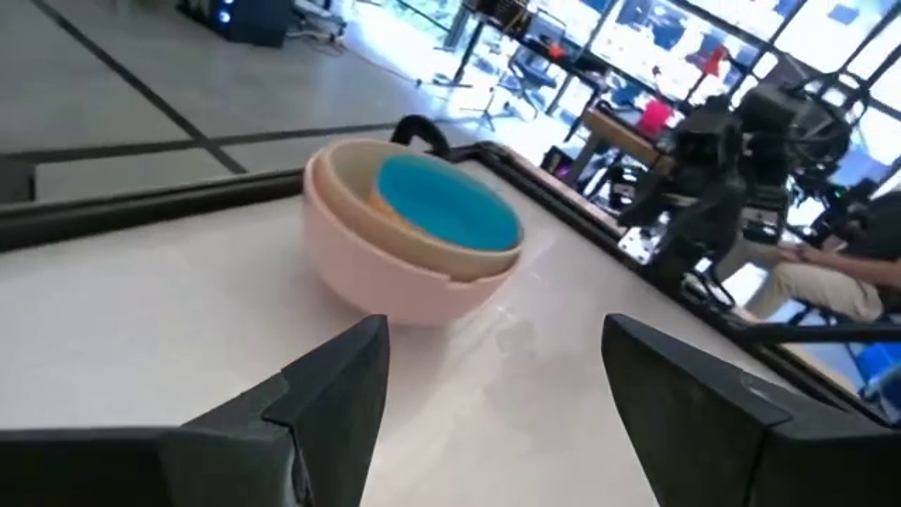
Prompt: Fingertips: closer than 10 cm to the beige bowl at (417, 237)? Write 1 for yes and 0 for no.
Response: 0

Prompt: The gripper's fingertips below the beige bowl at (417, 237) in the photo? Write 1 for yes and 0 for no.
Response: 1

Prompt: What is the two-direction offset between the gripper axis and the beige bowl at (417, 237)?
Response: 3.4 cm left and 3.1 cm down

